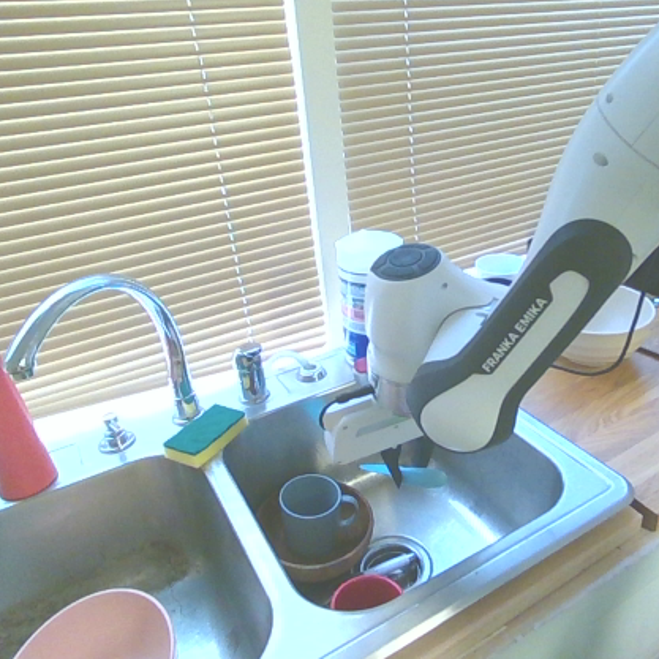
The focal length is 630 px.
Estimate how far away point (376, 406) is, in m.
0.70
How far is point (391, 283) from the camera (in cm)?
60.0
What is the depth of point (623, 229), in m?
0.45
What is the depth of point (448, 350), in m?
0.57
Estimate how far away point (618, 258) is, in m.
0.45
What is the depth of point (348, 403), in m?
0.70
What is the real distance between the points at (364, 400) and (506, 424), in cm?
21.1
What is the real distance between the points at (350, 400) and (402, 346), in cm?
10.7
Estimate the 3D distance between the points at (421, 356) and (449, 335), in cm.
6.7
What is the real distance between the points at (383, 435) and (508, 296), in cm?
30.6
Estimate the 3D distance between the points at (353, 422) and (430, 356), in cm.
16.3
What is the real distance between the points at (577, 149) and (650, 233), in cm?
8.2
